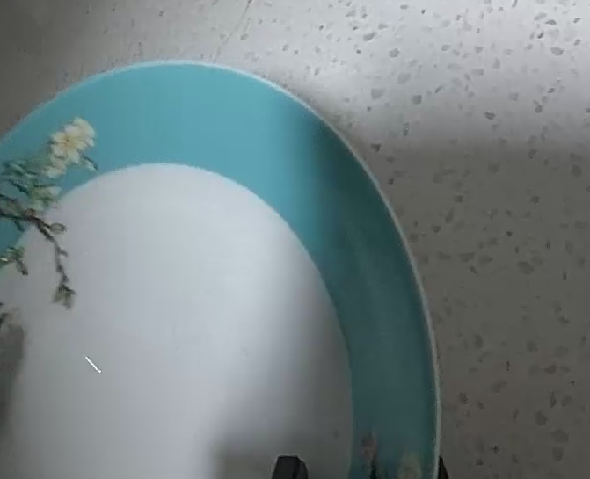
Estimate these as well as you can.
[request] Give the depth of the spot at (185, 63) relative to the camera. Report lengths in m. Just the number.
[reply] 0.156
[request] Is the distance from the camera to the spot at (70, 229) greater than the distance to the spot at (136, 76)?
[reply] Yes
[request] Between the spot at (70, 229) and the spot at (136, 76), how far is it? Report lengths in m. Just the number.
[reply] 0.064
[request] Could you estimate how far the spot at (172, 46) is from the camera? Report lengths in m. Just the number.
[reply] 0.226
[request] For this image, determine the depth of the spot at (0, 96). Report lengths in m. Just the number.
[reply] 0.284
